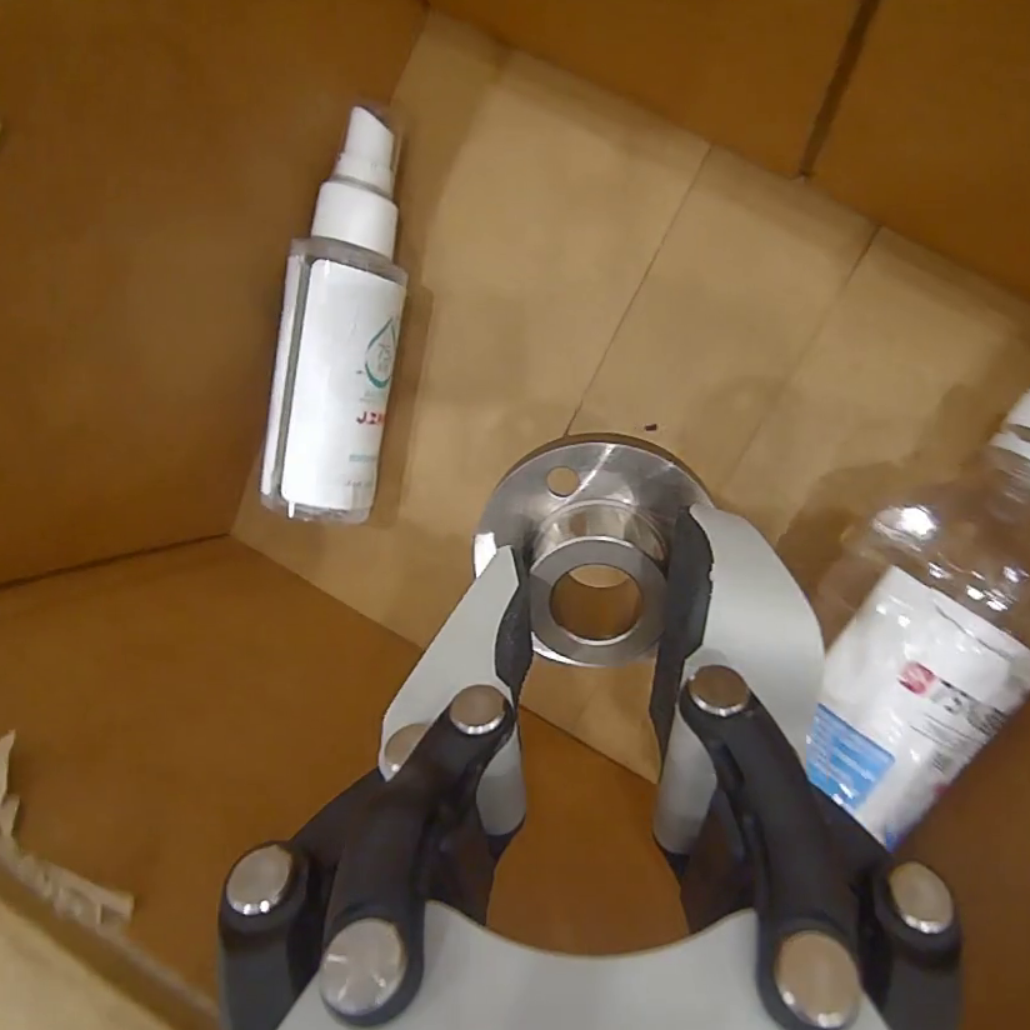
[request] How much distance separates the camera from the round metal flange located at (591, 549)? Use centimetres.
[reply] 12.9
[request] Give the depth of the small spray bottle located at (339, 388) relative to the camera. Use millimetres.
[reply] 201
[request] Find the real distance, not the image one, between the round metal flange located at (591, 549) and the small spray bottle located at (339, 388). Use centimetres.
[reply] 12.5
